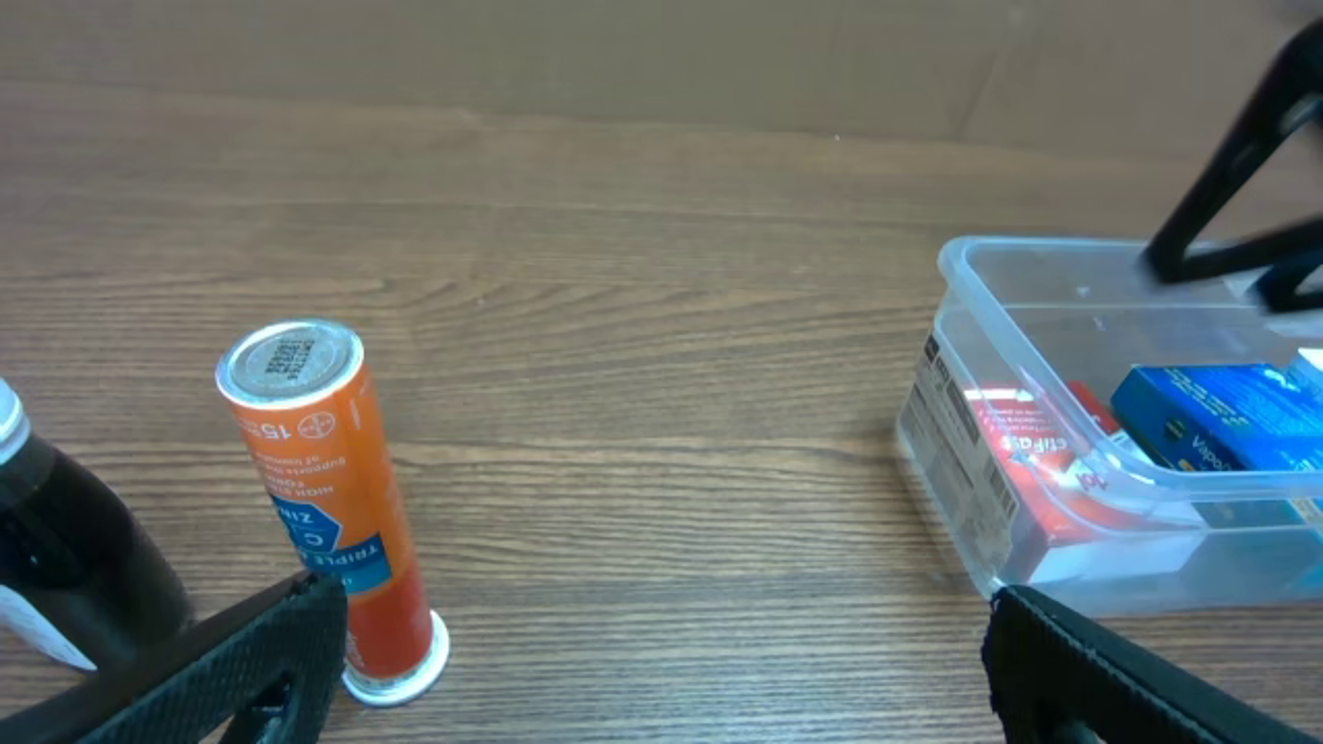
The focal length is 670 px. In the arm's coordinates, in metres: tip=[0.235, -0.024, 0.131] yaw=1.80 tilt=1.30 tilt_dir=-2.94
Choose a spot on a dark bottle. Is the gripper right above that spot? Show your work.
Dark bottle: at (94, 602)
Spot straight below the gripper: below the picture
Gap right in the picture ≈ -0.141 m
Gap up in the picture ≈ 0.042 m
Picture right, in the arm's axes = (cos(yaw), sin(yaw)) = (cos(1.80), sin(1.80)) = (-0.227, 0.974)
Picture up, in the arm's axes = (-sin(yaw), cos(yaw)) = (-0.974, -0.227)
Move = gap right × picture right + gap up × picture up = -0.141 × (-0.227, 0.974) + 0.042 × (-0.974, -0.227) = (-0.009, -0.147) m
Goal = tip + move = (0.235, -0.024) + (-0.009, -0.147) = (0.226, -0.171) m
Distance to move = √((-0.009)² + (-0.147)²) = 0.147 m
Lined up (within 0.02 m)? 0.147 ≥ 0.02, so no
